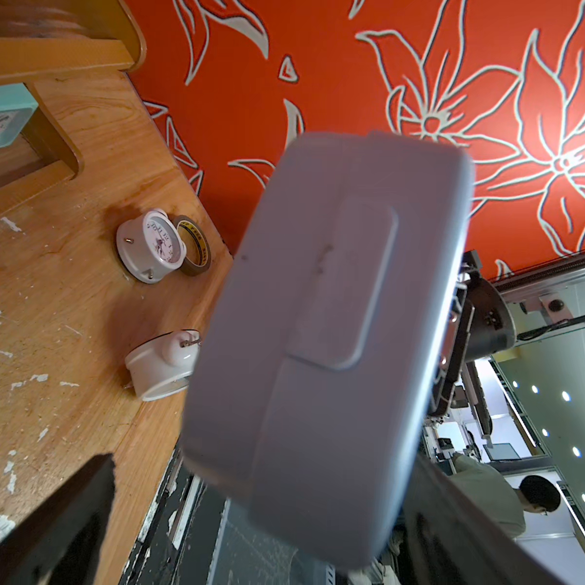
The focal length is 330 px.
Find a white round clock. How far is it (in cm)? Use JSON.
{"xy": [149, 244], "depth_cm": 41.9}
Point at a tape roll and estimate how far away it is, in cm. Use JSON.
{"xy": [195, 264], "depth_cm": 58.1}
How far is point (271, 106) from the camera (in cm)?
64.9
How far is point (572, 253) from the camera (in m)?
0.66
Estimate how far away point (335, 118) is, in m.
0.64
